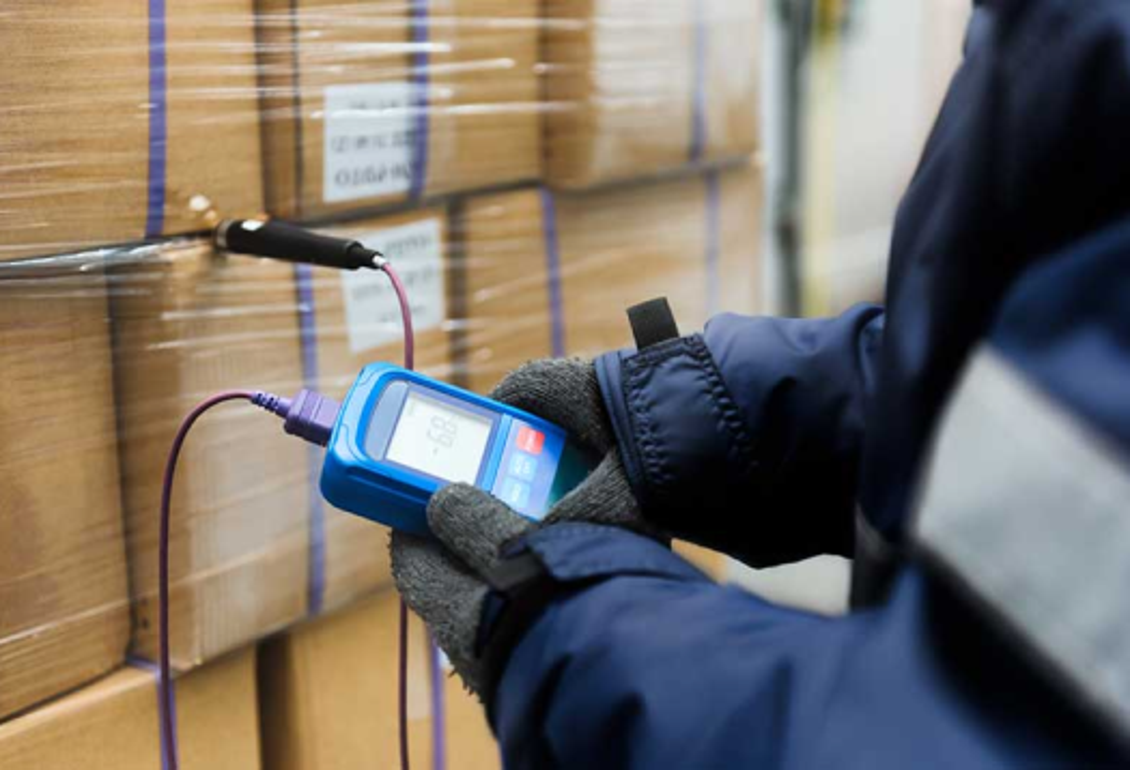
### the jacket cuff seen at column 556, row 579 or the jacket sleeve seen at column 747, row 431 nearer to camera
jacket cuff

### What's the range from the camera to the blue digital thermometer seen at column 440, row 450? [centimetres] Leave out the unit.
111.1

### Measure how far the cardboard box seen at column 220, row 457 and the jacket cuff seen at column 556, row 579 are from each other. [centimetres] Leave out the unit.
40.1

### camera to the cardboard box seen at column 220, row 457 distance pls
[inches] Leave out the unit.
50.6

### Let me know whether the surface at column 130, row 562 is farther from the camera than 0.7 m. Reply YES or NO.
YES.

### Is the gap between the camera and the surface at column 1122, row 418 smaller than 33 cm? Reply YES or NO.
NO.

